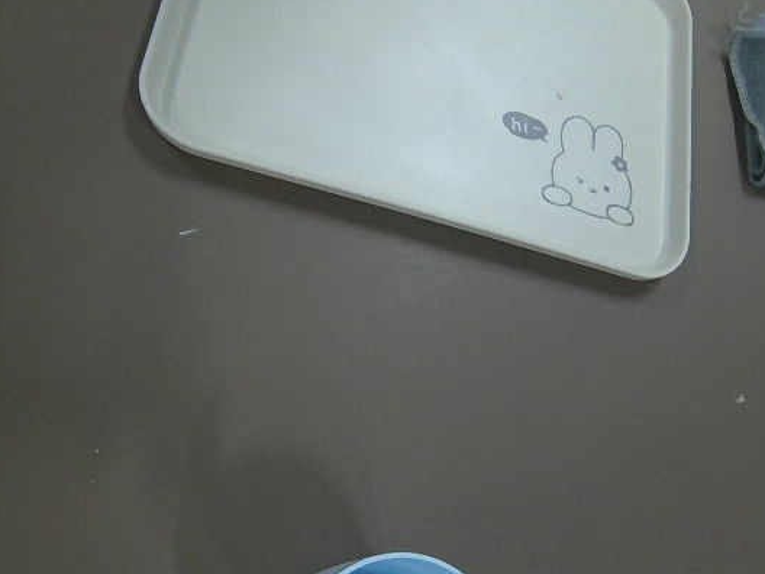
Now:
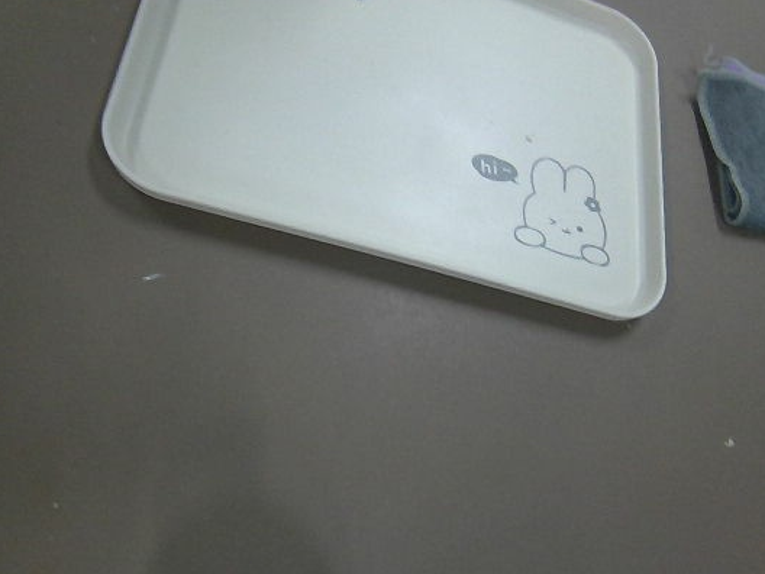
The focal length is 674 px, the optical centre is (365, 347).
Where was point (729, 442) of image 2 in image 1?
[740, 398]
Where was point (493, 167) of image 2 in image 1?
[523, 125]
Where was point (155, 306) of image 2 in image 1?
[192, 260]
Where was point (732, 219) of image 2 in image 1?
[756, 181]
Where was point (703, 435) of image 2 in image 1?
[717, 394]
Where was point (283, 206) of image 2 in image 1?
[315, 162]
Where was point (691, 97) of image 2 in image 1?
[723, 55]
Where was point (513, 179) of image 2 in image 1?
[543, 137]
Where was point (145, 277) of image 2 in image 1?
[181, 232]
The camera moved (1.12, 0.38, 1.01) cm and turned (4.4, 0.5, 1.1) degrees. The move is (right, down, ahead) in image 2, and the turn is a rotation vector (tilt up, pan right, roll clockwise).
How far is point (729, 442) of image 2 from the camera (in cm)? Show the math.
In image 1: (740, 398)
Lens distortion: small
With the camera's turn undone = (740, 398) rotated by (-4.4, -0.5, -1.1) degrees = (737, 443)
Disparity in x = 737 − 729 = 8 px, too small to triangulate
Depth ≈ 37.0 cm
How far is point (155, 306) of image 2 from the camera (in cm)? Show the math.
In image 1: (192, 260)
Lens distortion: small
With the camera's turn undone = (192, 260) rotated by (-4.4, -0.5, -1.1) degrees = (186, 315)
Disparity in x = 186 − 155 = 31 px
Pixels from centre = 186 − 365 = -179 px
Depth = (focal length × move right − pixels from centre × move ahead) / disparity = (674 × 1.12 − (-179) × 1.01) / 31 = (754.88 − (-180.79)) / 31 = 935.67 / 31 = 30.2 cm
